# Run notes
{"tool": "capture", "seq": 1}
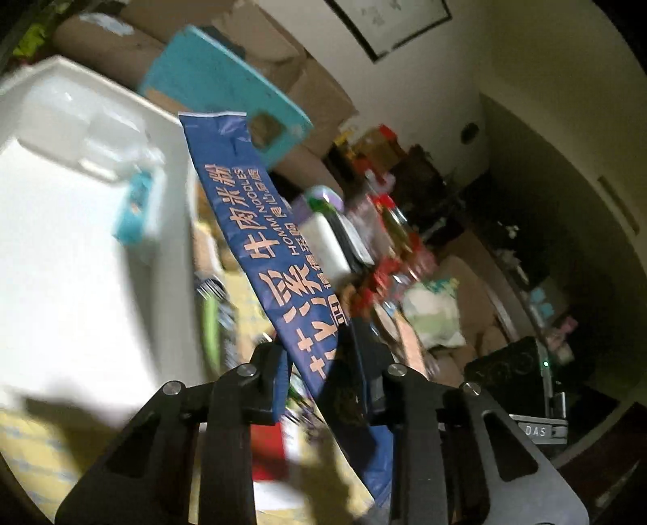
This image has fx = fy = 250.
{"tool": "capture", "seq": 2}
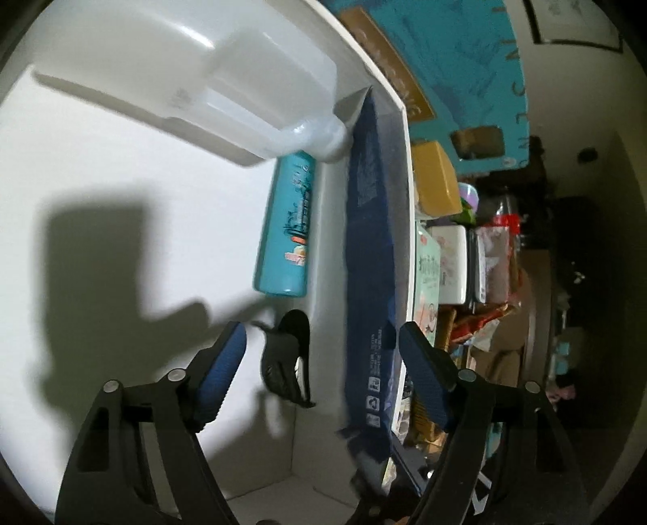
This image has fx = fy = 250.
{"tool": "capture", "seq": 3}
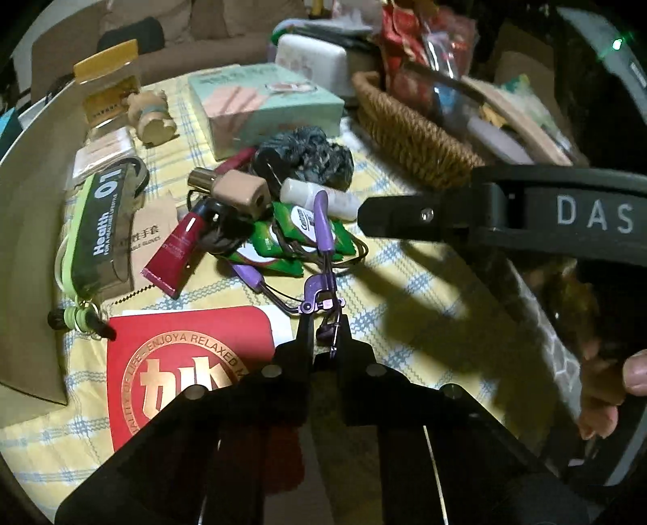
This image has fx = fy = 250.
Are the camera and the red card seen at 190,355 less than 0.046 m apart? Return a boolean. false
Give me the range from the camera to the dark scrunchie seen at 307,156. 0.17 m
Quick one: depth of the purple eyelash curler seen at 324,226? 0.14 m
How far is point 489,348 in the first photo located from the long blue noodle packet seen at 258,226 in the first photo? 1.76 m
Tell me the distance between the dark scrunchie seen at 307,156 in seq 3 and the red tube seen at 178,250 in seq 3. 0.11 m
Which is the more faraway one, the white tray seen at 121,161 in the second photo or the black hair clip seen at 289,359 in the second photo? the black hair clip
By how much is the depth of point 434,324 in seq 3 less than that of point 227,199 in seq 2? 0.03 m
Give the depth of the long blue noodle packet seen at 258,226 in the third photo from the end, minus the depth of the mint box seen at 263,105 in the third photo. -0.05 m
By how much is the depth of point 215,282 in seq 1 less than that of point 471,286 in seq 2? 0.13 m
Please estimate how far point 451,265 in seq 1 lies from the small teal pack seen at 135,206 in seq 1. 1.83 m
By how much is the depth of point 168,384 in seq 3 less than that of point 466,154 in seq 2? 0.17 m
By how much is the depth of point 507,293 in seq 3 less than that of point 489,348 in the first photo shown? 1.15 m
